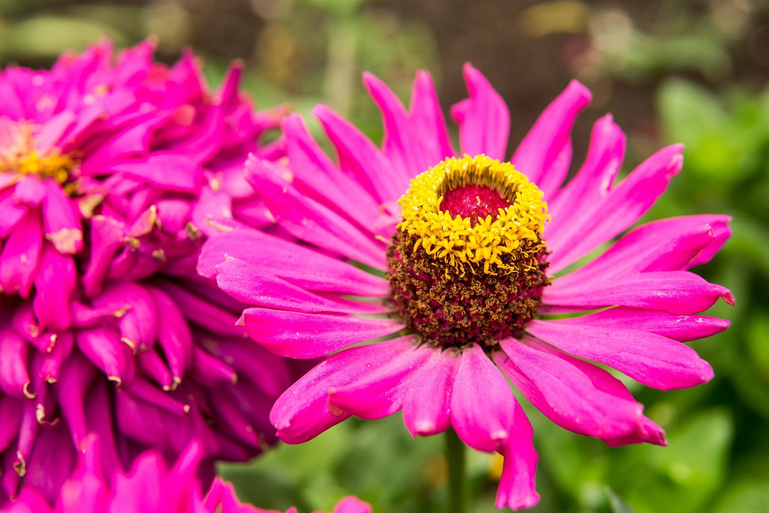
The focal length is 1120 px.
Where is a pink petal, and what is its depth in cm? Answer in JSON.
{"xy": [290, 264], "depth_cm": 15.9}
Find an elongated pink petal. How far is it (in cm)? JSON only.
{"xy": [639, 292], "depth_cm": 15.1}
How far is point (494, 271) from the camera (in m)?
0.158
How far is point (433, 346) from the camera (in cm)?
16.0
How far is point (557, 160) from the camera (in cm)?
17.9
